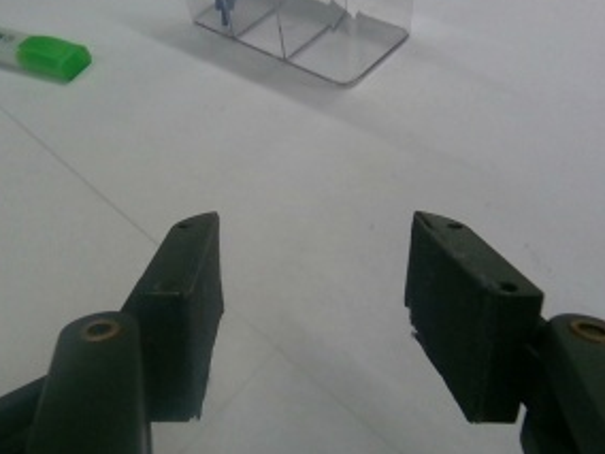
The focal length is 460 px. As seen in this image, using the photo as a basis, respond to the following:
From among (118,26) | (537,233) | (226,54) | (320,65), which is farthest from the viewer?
(118,26)

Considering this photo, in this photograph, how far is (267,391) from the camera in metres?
0.152

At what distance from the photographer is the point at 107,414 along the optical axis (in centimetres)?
5.2

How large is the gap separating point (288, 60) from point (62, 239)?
5.75 inches

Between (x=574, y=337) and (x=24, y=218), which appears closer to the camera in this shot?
(x=574, y=337)

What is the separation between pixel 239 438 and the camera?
144 millimetres

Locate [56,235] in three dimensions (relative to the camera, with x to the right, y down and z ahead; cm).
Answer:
(-10.9, 0.4, 19.9)

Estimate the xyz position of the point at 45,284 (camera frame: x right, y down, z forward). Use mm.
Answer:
(-106, 24, 184)

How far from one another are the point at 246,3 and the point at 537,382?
0.228m

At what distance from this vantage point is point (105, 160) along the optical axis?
0.223 meters

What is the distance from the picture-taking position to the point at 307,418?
0.479ft

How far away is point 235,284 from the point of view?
6.94 inches

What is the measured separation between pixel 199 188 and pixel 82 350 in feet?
0.491

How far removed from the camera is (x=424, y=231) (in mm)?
94

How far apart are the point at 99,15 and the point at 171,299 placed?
0.308 meters

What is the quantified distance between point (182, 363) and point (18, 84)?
0.274 m

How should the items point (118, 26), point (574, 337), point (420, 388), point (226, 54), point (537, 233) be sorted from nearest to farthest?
point (574, 337)
point (420, 388)
point (537, 233)
point (226, 54)
point (118, 26)

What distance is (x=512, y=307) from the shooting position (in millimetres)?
73

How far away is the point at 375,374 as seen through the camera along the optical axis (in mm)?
152

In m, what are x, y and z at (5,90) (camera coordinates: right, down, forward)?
(-0.181, -0.083, 0.269)

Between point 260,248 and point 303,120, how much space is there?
0.244ft

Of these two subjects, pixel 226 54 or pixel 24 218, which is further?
pixel 226 54

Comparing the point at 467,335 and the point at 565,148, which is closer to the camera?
the point at 467,335
